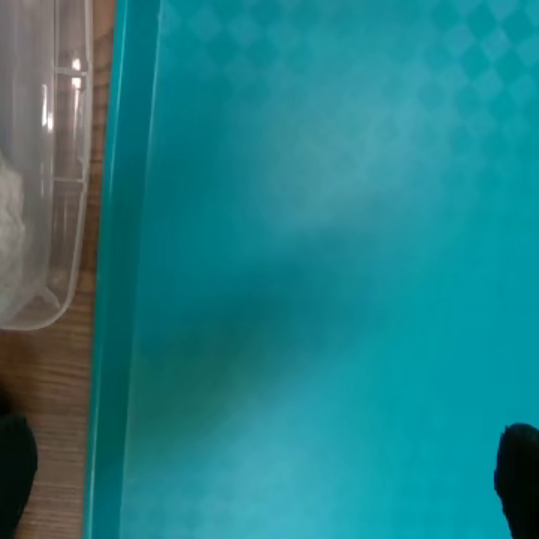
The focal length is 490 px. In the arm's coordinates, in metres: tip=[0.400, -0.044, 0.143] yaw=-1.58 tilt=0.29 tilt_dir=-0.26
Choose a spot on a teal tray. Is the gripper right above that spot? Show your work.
Teal tray: at (384, 157)
Spot straight below the gripper: (244, 287)
Error right in the picture ~ 0.065 m
Error up in the picture ~ 0.063 m
Picture right, in the arm's axes = (cos(yaw), sin(yaw)) = (cos(-1.58), sin(-1.58)) = (-0.009, -1.000)
Picture up, in the arm's axes = (-sin(yaw), cos(yaw)) = (1.000, -0.009)
Move = error right * picture right + error up * picture up = 0.065 * (-0.009, -1.000) + 0.063 * (1.000, -0.009) = (0.062, -0.066) m
New position = tip + move = (0.400, -0.044) + (0.062, -0.066) = (0.462, -0.110) m
Distance to move = sqrt(0.062**2 + (-0.066)**2) = 0.091 m
Lined up (within 0.02 m)? 0.091 >= 0.02, so no
